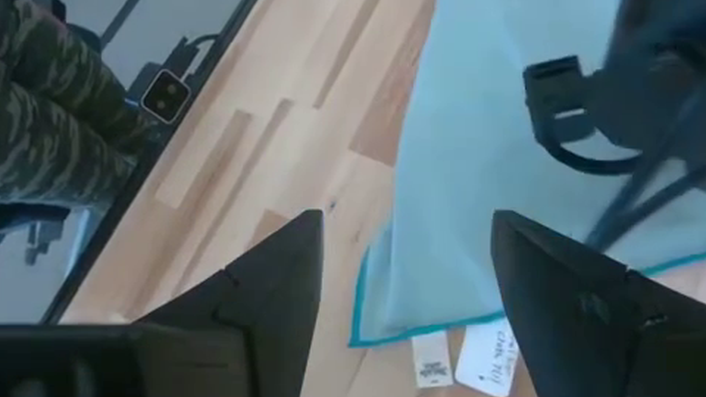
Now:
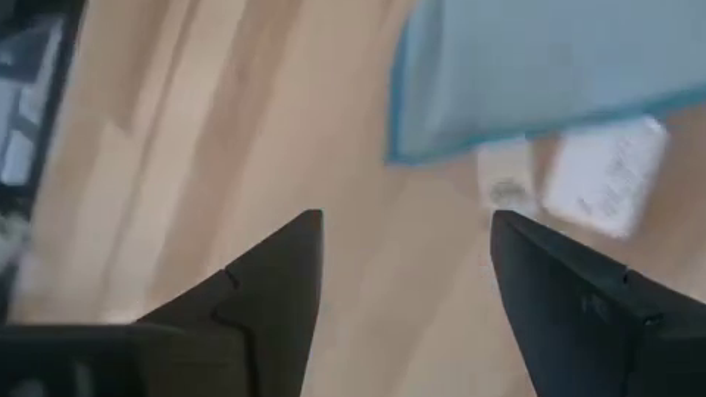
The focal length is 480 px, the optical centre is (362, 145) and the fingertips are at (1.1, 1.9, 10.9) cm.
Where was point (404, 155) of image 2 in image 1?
[362, 341]
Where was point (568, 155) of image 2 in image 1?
[470, 344]
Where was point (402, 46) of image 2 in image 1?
[364, 262]
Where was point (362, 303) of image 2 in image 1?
out of view
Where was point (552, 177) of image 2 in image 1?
[459, 358]
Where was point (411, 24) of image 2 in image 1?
[370, 249]
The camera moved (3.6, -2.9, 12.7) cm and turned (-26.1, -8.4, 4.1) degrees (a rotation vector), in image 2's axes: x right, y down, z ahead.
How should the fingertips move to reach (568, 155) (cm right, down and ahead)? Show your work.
In image 1: (470, 344)
Lens distortion: small
Without the rotation = (470, 344) rotated by (26.1, 8.4, -4.1) degrees = (543, 108)
Shift in y = 108 - 155 = -47 px
Pixels from centre = 108 - 145 = -37 px
Depth = (focal length * move down - pixels from centre * move ahead) / shift = (480 * (-2.9) - (-37) * 12.7) / (-47) = (-1392 - (-469.9)) / (-47) = -922.1 / (-47) = 19.6 cm
Right of the camera = (x - centre x) * depth / focal length = (568 - 362) * 19.6 / 480 = 8.4 cm
Down from the camera = (y - centre y) * depth / focal length = (155 - 145) * 19.6 / 480 = 0.4 cm
Offset = (right, down, depth) - fingertips = (8.4, 0.4, 19.6) - (1.1, 1.9, 10.9) = (7.3, -1.5, 8.7) cm
If I closed now, would that point be between the fingertips? no
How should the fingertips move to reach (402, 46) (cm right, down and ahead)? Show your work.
In image 1: (364, 262)
Lens distortion: small
Without the rotation = (364, 262) rotated by (26.1, 8.4, -4.1) degrees = (436, 36)
Shift in x = 436 - 402 = 34 px
Pixels from centre = 436 - 362 = 74 px
Depth = (focal length * move right - pixels from centre * move ahead) / shift = (480 * 3.6 - 74 * 12.7) / 34 = (1728 - 939.8) / 34 = 788.2 / 34 = 23.2 cm
Right of the camera = (x - centre x) * depth / focal length = (402 - 362) * 23.2 / 480 = 1.9 cm
Down from the camera = (y - centre y) * depth / focal length = (46 - 145) * 23.2 / 480 = -4.8 cm
Offset = (right, down, depth) - fingertips = (1.9, -4.8, 23.2) - (1.1, 1.9, 10.9) = (0.8, -6.7, 12.3) cm
If I closed now, would that point be between the fingertips? no
